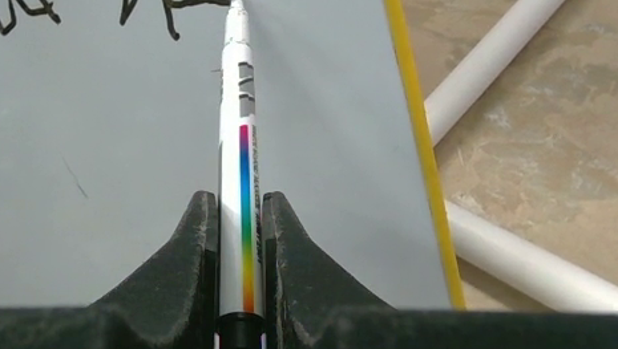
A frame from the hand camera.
Tell me the distance from the viewpoint to the spot at (72, 126). Answer in cm. 24.6 centimeters
Please determine whether the spot at (416, 3) is closer to the camera than the spot at (57, 126). no
For this image, determine the depth of the spot at (481, 293). Answer in cm. 33.1 centimeters
How far into the scene is the spot at (463, 215), counting from the camera? Answer in cm. 33.6 centimeters
